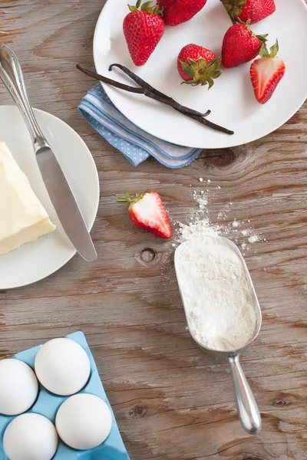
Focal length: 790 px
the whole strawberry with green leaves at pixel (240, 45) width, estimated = 37 mm
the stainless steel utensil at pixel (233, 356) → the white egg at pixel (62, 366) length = 134 mm
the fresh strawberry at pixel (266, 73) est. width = 28 mm
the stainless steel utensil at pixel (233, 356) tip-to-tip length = 153 mm
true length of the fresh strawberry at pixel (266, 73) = 56 mm
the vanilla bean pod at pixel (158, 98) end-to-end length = 146 mm
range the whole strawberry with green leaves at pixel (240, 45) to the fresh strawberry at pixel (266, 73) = 33 mm
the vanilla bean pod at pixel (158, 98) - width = 7 mm
